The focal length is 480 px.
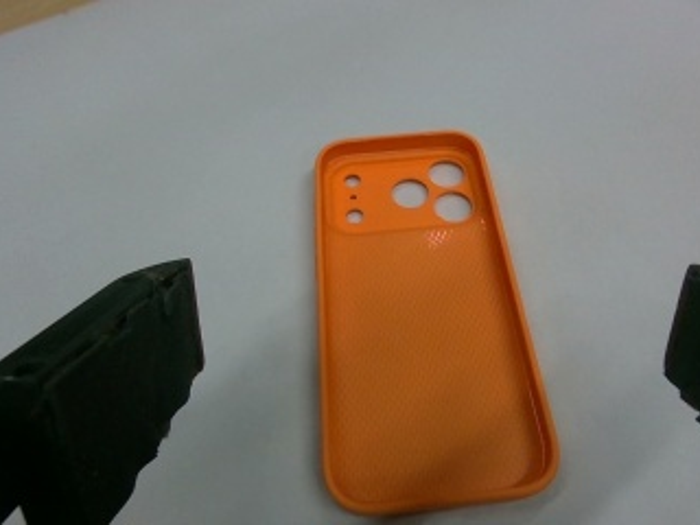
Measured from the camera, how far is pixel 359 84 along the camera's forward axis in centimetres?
26.0

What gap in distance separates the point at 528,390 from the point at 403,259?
70 millimetres

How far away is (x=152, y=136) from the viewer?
9.95 inches

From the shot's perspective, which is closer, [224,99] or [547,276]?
[547,276]

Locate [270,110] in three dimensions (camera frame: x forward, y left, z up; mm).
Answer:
(255, 41, 80)

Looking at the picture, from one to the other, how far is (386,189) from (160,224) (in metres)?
0.103

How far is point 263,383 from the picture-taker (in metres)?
0.176

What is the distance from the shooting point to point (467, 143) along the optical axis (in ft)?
0.723

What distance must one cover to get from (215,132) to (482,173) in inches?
5.39

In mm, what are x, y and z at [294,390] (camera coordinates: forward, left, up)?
(174, 20, -46)

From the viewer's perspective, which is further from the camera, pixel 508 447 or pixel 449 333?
pixel 449 333

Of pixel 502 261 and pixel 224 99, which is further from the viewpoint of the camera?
pixel 224 99

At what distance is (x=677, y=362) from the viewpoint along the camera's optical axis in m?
0.078

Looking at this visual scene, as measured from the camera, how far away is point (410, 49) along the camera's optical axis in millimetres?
272

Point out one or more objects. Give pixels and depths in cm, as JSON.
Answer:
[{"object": "case", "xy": [429, 329], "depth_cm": 17.9}]

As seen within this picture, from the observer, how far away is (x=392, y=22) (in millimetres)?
288

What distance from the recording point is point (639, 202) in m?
0.201

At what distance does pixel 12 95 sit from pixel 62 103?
3.3 centimetres
